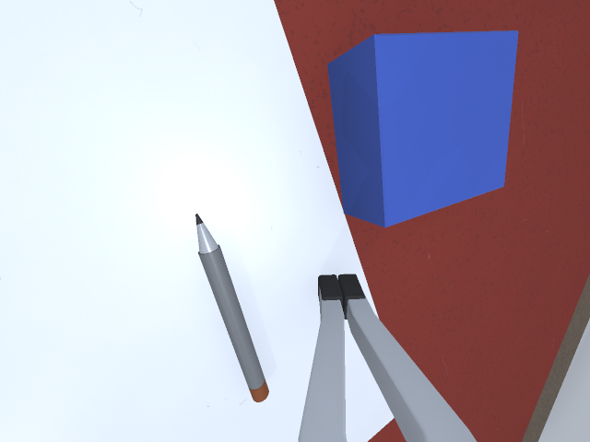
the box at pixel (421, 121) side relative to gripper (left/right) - right
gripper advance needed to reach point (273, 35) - 11 millimeters
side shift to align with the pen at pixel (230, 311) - 52 millimeters to the left
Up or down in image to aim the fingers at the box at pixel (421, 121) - up
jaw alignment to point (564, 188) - 215 millimeters to the right, then 25 millimeters up
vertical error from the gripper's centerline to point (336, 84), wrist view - 98 millimeters up
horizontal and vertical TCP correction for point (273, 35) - 31 millimeters to the left, then 115 millimeters up
